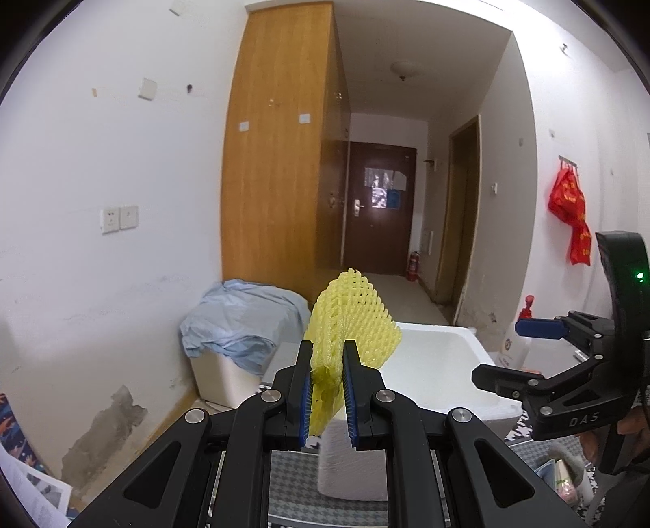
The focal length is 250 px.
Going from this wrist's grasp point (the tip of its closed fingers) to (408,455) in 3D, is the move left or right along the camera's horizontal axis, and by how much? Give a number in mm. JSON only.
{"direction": "right", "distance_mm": 22}

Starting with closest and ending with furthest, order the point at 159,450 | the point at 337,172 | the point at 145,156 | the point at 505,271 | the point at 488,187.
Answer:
the point at 159,450
the point at 145,156
the point at 505,271
the point at 488,187
the point at 337,172

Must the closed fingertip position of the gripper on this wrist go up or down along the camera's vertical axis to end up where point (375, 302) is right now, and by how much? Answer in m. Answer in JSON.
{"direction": "up", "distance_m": 0.021}

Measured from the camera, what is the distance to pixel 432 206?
3081mm

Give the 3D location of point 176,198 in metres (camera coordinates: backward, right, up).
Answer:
(-0.945, -0.688, 0.386)

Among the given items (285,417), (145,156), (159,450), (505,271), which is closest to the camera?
(159,450)

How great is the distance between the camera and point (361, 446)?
6.8cm

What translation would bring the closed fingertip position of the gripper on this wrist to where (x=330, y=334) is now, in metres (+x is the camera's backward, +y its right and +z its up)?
(0.014, 0.002, 0.010)

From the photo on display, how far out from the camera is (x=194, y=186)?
1.07 m

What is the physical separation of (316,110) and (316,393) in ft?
4.67

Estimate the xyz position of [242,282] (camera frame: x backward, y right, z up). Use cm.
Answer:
(-145.9, -51.3, 0.1)

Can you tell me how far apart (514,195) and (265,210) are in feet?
5.24

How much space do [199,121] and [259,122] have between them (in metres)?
0.36

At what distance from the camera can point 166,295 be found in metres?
0.97

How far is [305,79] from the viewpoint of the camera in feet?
3.52

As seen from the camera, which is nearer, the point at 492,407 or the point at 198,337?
the point at 492,407

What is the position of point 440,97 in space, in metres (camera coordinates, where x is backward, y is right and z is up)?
(-2.167, 1.368, 2.235)

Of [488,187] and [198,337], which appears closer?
[198,337]

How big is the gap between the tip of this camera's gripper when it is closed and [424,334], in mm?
214

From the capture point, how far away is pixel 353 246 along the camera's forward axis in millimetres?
3850

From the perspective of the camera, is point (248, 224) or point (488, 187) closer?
point (248, 224)

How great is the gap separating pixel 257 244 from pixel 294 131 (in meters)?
0.68

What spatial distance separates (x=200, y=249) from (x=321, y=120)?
963 millimetres

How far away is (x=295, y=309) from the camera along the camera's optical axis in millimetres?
1327

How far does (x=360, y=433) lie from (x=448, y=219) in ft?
9.48

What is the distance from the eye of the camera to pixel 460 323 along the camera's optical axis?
2.05m

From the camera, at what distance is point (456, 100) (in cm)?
194.8
